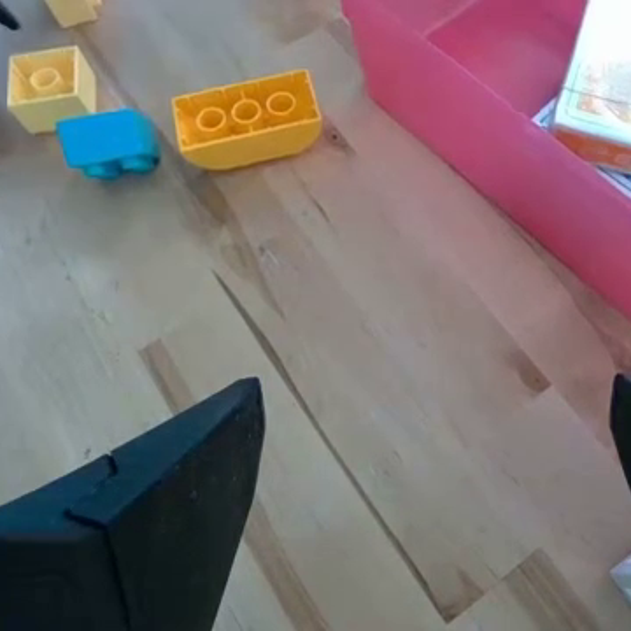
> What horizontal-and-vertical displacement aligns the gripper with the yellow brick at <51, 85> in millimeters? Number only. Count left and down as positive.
[+172, -64]
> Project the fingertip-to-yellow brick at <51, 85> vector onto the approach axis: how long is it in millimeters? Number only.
189
